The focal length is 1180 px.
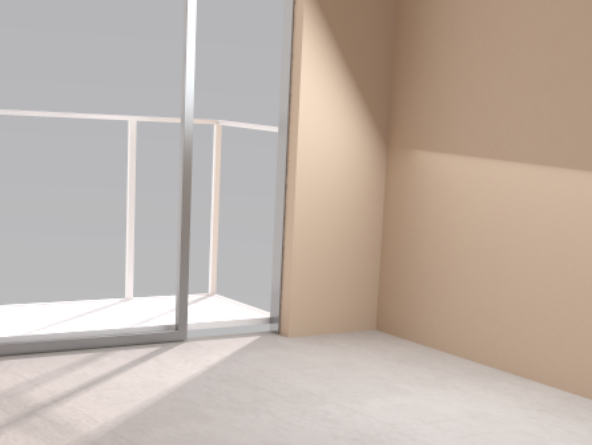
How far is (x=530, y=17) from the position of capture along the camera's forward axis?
18.2 ft

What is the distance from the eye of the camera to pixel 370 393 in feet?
16.9

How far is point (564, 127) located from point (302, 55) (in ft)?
4.81

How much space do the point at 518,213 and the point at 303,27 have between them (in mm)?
1461

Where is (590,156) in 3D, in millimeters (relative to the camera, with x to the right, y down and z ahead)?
(1313, -300, 5224)

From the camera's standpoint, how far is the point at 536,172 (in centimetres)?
551

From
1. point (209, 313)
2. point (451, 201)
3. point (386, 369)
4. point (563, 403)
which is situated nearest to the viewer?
point (563, 403)

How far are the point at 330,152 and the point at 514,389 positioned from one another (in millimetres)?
1680

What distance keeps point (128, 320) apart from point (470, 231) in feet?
5.92

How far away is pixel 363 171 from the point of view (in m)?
6.41

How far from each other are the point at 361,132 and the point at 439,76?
21.4 inches

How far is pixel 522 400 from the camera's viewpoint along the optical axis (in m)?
5.16

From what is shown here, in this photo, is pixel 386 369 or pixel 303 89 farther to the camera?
pixel 303 89

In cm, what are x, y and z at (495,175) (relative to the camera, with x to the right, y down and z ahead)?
(97, -23, 575)

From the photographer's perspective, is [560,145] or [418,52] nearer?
[560,145]

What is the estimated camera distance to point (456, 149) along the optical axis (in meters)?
5.99

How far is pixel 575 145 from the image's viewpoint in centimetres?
530

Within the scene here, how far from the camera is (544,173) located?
546 cm

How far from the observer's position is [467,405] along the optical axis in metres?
5.03

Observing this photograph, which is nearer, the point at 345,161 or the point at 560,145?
the point at 560,145

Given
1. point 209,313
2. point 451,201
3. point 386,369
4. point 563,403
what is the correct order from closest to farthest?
point 563,403, point 386,369, point 451,201, point 209,313

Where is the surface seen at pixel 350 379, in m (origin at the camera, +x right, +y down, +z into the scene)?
(0.25, 0.72, 5.42)

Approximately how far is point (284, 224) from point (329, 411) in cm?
163
